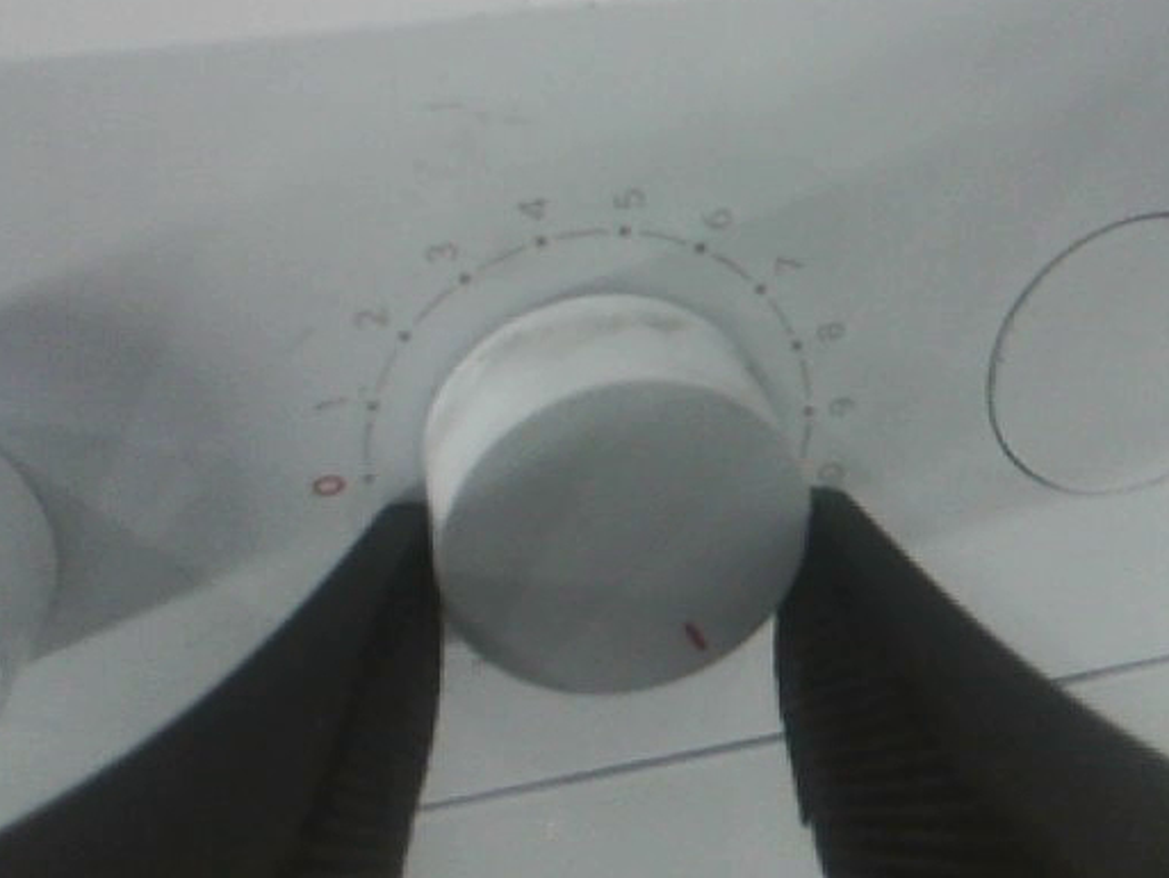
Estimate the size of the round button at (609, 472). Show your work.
Real size ~ 3.9 cm
Edge pixels: (575, 299), (652, 684)
Size in the image = sqrt((652 - 575)**2 + (684 - 299)**2) = 393 px
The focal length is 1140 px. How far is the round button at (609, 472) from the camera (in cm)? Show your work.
Distance = focal length * real size / size in the image = 1140 * 3.9 / 393 = 11.3 cm
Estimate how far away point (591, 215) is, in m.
0.111
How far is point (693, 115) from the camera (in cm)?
10.9
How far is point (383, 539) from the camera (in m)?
0.105
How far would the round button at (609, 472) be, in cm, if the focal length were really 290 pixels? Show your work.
Distance = focal length * real size / size in the image = 290 * 3.9 / 393 = 2.9 cm
